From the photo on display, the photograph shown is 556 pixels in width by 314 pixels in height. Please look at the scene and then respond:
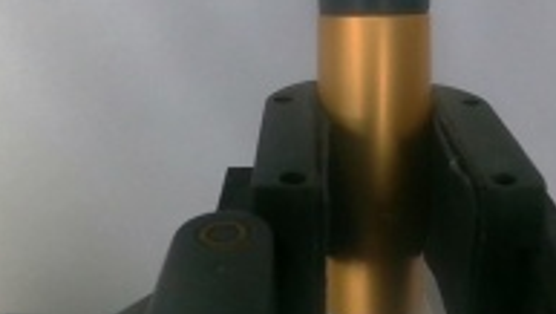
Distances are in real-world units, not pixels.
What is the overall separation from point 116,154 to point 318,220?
0.264 feet

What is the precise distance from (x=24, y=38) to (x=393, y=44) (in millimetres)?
92

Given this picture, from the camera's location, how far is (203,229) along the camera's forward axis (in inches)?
2.82

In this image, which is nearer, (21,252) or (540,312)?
(540,312)

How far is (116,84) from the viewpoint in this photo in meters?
0.137

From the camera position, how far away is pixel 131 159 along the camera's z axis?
0.460ft

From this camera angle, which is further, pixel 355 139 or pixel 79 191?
pixel 79 191

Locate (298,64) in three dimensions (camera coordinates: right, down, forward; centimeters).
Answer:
(0.4, -2.0, 13.2)

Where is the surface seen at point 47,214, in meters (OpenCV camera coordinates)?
(-0.051, 0.012, 0.145)

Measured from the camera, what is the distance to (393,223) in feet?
0.287

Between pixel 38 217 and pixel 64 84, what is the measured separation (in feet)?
0.101

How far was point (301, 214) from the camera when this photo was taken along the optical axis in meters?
0.071

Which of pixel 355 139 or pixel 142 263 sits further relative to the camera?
pixel 142 263

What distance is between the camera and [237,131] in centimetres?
13.6

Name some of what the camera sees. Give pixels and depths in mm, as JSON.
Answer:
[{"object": "makeup brush", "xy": [370, 110], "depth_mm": 81}]

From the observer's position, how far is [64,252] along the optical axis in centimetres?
14.6

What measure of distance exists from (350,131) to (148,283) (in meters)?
0.079

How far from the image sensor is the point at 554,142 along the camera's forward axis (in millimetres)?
130
